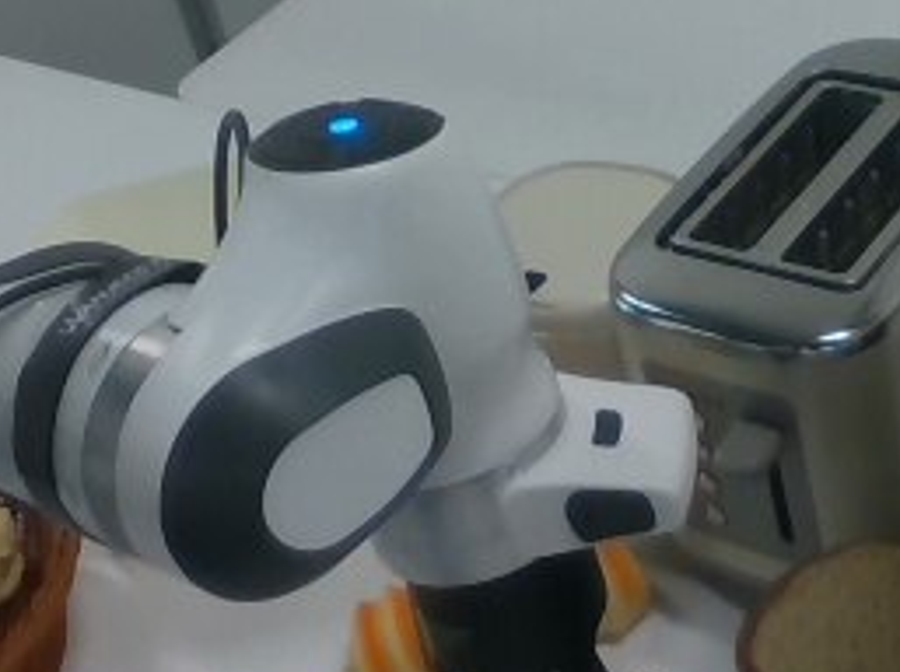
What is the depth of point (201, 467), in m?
0.67
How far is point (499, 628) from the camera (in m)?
0.80
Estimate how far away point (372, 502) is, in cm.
70.4
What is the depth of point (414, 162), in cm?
71.6
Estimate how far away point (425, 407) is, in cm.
71.4
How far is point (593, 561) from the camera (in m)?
0.83
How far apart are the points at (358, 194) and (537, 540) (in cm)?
15.7
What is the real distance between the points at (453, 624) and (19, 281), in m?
0.21
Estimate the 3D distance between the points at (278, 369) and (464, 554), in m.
0.13
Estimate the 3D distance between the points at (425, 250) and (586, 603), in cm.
18.1
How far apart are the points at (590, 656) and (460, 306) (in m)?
0.17
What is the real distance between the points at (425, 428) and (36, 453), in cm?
13.3
